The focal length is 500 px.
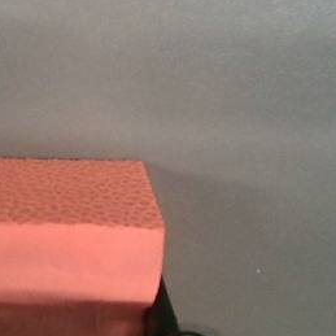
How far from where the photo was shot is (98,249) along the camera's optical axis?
130mm

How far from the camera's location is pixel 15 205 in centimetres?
13.5

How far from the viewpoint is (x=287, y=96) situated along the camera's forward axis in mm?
180

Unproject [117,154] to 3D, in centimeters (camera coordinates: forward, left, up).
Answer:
(17.8, 1.8, 0.5)

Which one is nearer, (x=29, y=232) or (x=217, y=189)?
(x=29, y=232)

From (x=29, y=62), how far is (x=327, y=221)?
121 mm

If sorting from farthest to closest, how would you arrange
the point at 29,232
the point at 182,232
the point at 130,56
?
the point at 182,232 > the point at 130,56 > the point at 29,232

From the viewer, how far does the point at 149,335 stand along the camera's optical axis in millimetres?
133

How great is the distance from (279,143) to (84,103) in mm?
70

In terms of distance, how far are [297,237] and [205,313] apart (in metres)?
0.04

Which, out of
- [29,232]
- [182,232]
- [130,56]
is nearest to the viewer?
[29,232]

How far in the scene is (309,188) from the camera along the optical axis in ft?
0.63

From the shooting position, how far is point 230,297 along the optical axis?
7.92 inches

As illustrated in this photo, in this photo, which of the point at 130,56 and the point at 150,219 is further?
the point at 130,56

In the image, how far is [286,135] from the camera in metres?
0.18

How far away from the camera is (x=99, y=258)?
0.13m

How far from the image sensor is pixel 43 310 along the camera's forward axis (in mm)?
133

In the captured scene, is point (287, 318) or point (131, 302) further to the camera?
point (287, 318)

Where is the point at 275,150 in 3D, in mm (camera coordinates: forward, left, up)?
(185, -37, 6)

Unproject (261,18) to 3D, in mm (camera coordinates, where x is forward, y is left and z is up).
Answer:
(170, -30, 50)

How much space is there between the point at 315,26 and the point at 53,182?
101 millimetres

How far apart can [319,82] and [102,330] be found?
0.11m
